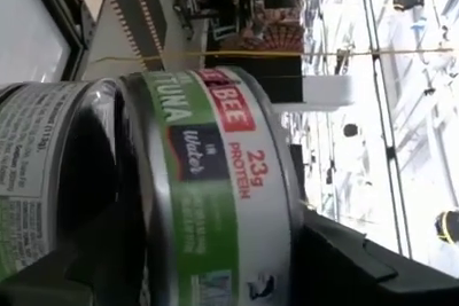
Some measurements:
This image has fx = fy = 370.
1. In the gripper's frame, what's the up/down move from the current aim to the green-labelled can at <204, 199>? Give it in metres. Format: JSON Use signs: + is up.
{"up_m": 0.017}
